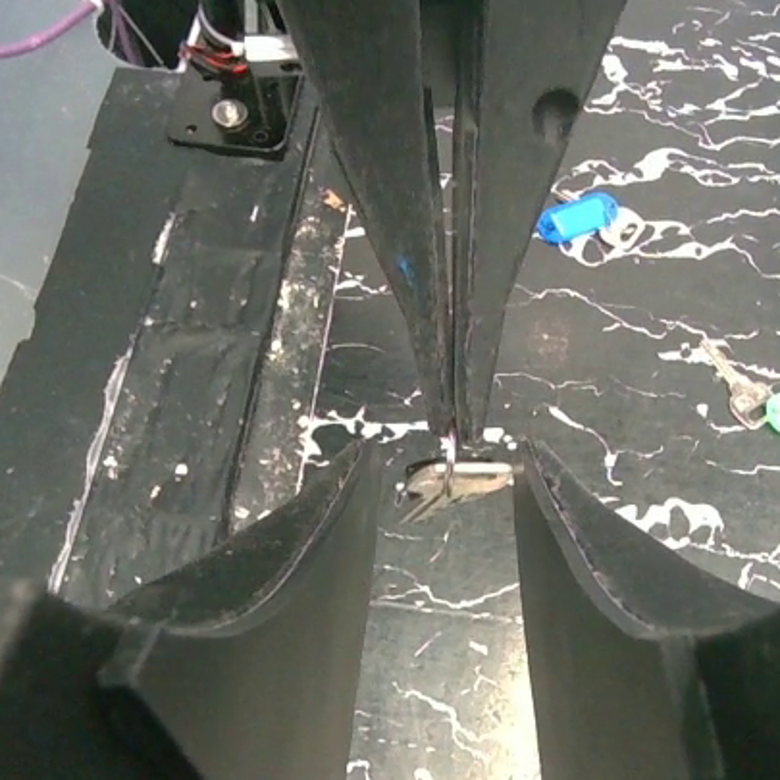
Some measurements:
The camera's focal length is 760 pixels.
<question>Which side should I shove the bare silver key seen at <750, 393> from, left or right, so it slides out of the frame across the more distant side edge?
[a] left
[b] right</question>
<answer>[b]</answer>
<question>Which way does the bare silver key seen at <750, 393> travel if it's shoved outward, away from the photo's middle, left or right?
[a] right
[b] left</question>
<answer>[a]</answer>
